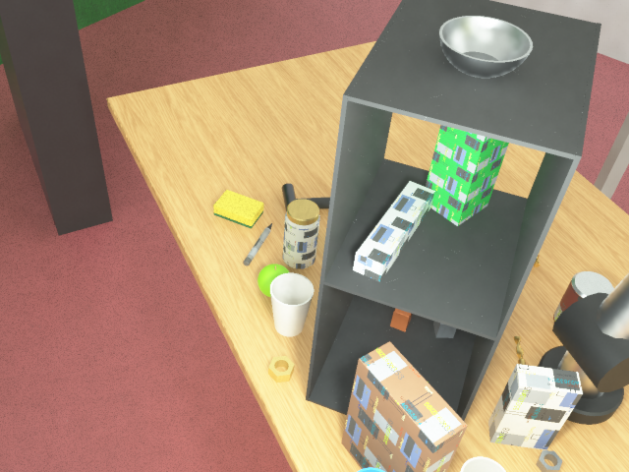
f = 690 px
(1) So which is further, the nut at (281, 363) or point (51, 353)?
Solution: Point (51, 353).
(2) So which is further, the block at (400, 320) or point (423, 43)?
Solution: The block at (400, 320).
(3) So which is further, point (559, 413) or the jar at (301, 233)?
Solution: The jar at (301, 233).
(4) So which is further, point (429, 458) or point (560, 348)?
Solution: Point (560, 348).
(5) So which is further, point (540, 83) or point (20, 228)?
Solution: Point (20, 228).
